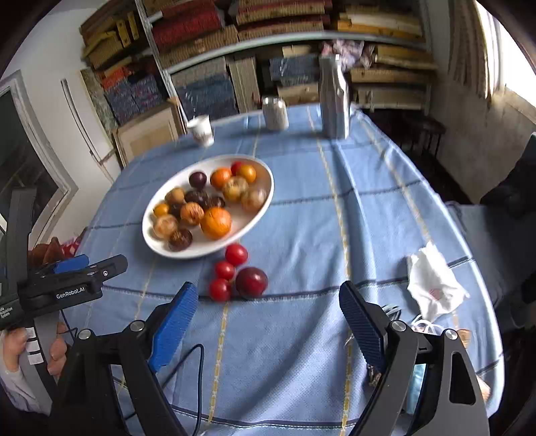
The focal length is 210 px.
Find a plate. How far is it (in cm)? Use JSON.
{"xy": [200, 244], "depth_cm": 31.0}
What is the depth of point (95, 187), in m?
1.11
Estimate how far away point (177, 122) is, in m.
1.18
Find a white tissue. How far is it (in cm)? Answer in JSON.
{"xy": [434, 286], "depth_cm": 18.9}
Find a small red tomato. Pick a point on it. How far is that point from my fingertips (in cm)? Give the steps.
Where the fingertips would meet: pixel (271, 285), depth ≈ 12.9 cm
Small red tomato: pixel (237, 255), depth ≈ 26.9 cm
Forward = object depth - fingertip depth = 26.9 - 12.9 = 14.0 cm
Right of the fingertips ≈ -4.3 cm
Down from the fingertips ≈ -0.2 cm
Distance = sqrt(forward^2 + right^2 + down^2) = sqrt(14.0^2 + (-4.3)^2 + (-0.2)^2) = 14.6 cm
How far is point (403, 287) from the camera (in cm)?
21.2
